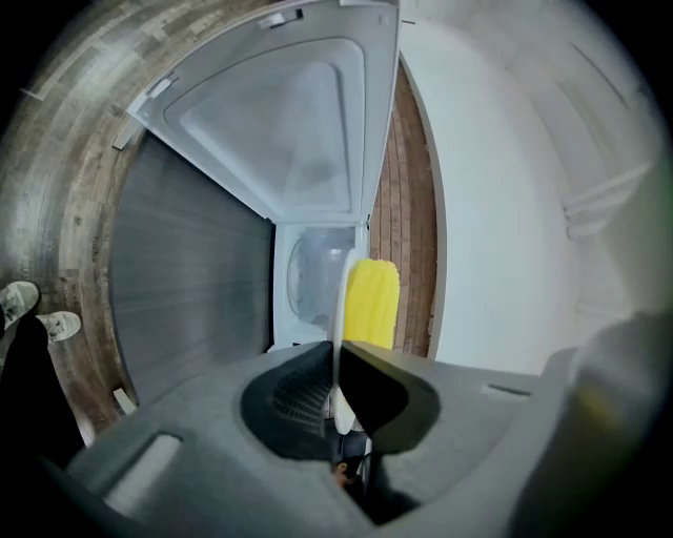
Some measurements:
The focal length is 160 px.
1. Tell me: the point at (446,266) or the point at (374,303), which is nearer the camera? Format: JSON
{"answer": "point at (374,303)"}
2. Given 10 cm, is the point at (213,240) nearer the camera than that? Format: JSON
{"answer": false}
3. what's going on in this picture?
a gripper is holding something thin and white next to a bright yellow item, with a white and grey box-like unit and a wood-look floor behind it.
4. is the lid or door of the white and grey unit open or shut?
wide open
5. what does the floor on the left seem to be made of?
it looks like wood or wood-effect planks.
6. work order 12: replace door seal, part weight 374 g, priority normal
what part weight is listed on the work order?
374 g
